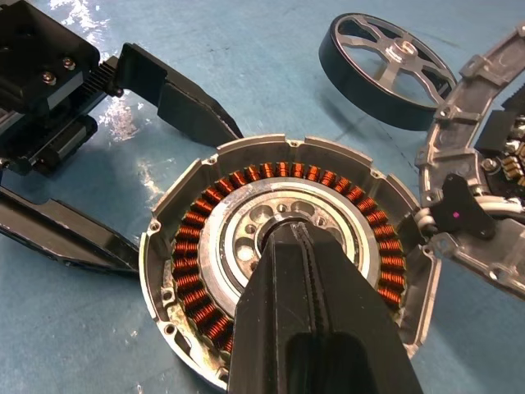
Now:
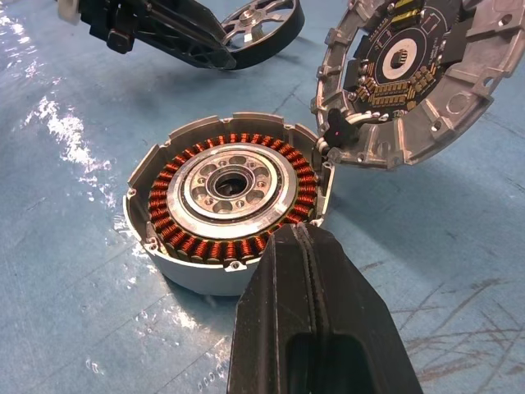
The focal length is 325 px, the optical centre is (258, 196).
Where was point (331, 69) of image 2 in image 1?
[462, 114]
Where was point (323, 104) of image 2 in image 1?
[436, 160]
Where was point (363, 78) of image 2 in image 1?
[516, 144]
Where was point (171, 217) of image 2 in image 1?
[200, 276]
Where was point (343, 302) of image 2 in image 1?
on the gripper
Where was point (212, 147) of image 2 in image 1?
[269, 177]
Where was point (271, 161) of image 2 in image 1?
[347, 221]
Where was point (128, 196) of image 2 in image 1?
[149, 232]
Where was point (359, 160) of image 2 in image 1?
[493, 275]
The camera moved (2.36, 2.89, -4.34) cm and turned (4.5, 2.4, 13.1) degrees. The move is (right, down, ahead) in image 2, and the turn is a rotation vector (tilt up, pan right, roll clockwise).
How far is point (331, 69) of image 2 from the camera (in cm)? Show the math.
Same point in image 1: (462, 114)
Lens distortion: small
Corrected for the turn = (462, 114) rotated by (-4.5, -2.4, -13.1) degrees = (420, 102)
Disparity in x = 420 - 331 = 89 px
Pixels from centre = 420 - 258 = 162 px
Depth = (focal length * move right - pixels from centre * move ahead) / disparity = (325 * 2.36 - 162 * (-4.34)) / 89 = (767 - (-703.08)) / 89 = 1470.08 / 89 = 16.5 cm
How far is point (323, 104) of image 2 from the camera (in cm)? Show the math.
Same point in image 1: (436, 160)
Lens distortion: small
Corrected for the turn = (436, 160) rotated by (-4.5, -2.4, -13.1) degrees = (408, 149)
Disparity in x = 408 - 323 = 85 px
Pixels from centre = 408 - 258 = 150 px
Depth = (focal length * move right - pixels from centre * move ahead) / disparity = (325 * 2.36 - 150 * (-4.34)) / 85 = (767 - (-651)) / 85 = 1418 / 85 = 16.7 cm
